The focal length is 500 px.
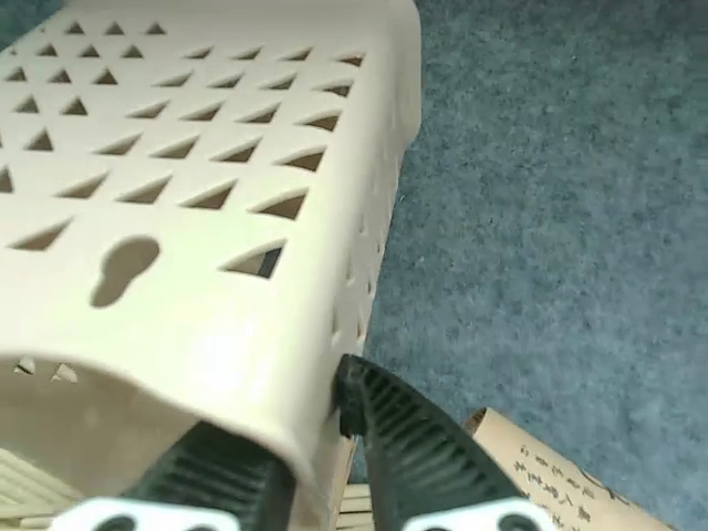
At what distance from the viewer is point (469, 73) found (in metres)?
0.26

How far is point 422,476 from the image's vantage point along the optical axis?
3.32 inches

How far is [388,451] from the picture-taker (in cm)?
9.0

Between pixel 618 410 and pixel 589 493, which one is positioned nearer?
pixel 589 493

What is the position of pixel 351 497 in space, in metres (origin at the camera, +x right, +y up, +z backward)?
(-0.007, -0.104, -0.225)

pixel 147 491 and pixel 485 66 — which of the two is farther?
pixel 485 66

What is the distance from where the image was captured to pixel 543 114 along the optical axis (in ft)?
0.83

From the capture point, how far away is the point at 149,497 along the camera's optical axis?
3.04 inches

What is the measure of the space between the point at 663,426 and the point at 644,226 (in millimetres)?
95

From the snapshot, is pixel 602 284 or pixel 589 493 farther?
pixel 602 284

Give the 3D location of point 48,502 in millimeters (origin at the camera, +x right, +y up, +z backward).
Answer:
(-142, -106, -222)

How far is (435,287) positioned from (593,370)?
0.274ft

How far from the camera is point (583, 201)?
9.71 inches

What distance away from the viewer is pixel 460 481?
8.3cm

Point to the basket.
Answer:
(199,166)

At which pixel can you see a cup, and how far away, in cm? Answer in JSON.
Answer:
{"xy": [553, 475], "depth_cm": 18.2}

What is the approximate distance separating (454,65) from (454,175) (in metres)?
0.06

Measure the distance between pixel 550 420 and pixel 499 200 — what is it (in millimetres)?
107

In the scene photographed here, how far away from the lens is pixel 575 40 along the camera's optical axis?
0.26 meters
